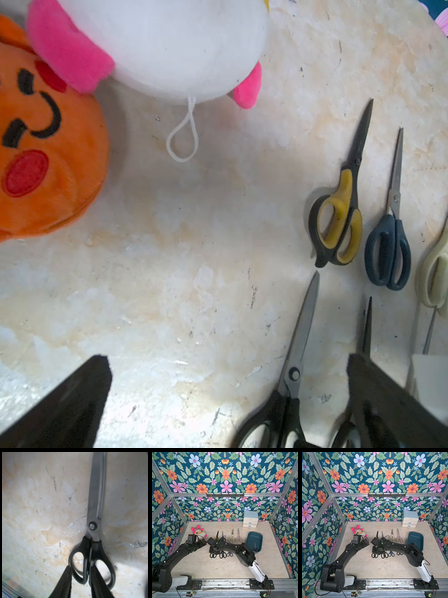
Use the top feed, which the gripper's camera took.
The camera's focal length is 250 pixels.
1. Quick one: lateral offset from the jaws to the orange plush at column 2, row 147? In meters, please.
Left by 0.089 meters.
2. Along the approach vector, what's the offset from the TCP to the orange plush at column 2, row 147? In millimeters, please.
Roughly 37 millimeters.
